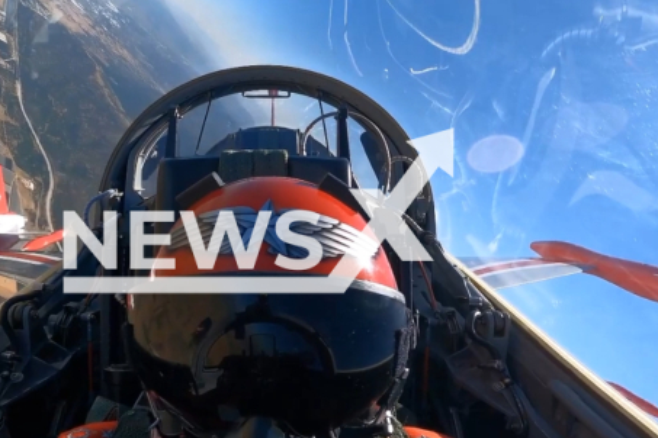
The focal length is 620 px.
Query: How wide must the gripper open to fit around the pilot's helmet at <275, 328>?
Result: 24.7 centimetres
